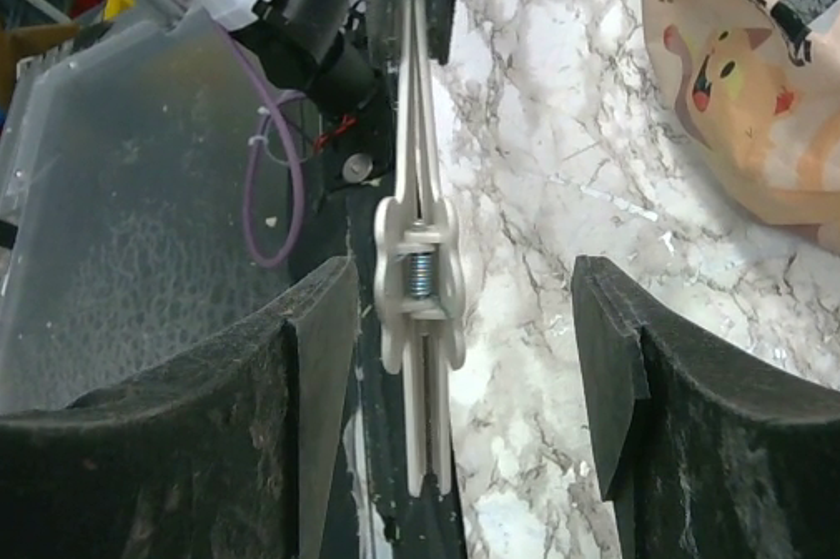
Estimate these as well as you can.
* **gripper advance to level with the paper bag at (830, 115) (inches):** 5
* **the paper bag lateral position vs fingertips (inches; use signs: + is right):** 6
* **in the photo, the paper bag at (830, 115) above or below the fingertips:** above
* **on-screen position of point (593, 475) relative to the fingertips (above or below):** below
